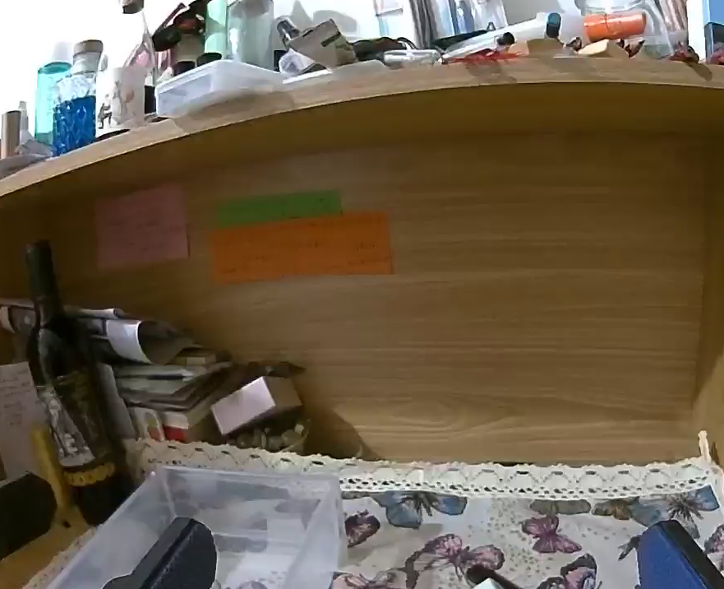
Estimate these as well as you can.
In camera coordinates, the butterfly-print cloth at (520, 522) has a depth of 372 millimetres.
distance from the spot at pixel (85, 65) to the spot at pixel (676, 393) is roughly 651 millimetres
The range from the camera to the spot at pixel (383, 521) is 404 millimetres.
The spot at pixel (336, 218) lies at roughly 510 millimetres from the camera.
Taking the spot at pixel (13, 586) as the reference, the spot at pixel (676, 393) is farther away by 105 millimetres.
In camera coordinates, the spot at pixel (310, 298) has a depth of 534 millimetres.
